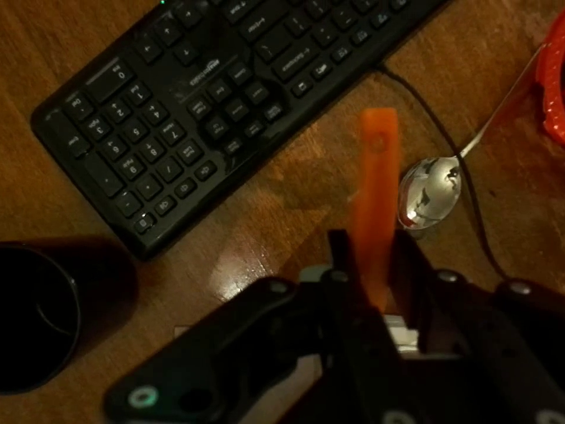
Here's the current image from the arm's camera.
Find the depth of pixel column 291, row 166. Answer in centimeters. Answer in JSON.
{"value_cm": 33.3}
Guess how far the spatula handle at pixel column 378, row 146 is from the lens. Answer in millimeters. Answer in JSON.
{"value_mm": 146}
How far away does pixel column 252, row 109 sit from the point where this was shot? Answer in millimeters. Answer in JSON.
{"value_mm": 312}
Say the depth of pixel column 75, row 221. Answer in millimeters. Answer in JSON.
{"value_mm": 329}
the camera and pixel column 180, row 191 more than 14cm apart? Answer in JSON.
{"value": true}
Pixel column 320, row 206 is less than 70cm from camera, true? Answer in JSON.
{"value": true}
